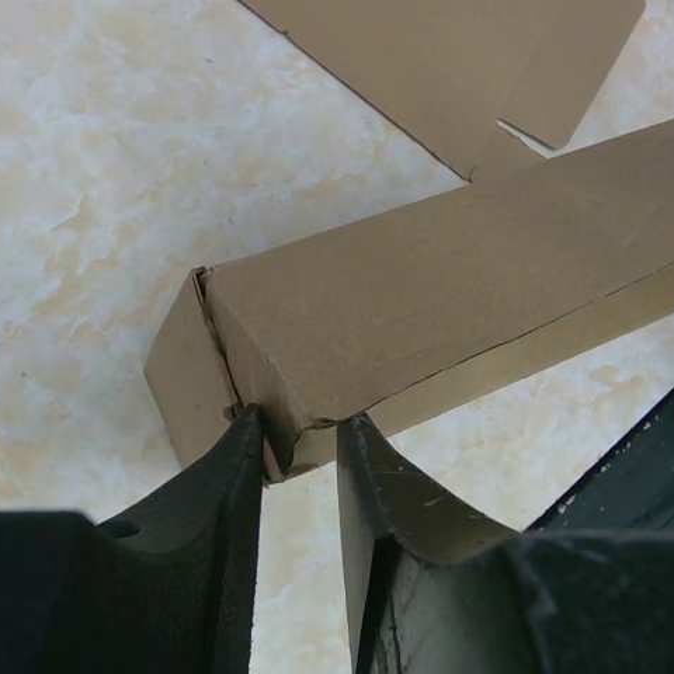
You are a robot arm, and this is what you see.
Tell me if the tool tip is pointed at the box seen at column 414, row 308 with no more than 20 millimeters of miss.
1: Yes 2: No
2

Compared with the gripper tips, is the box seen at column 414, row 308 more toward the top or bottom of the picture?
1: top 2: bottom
1

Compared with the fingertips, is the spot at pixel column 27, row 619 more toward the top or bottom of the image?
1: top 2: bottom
2

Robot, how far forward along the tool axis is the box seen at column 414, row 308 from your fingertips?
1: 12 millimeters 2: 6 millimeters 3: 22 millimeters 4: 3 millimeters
3

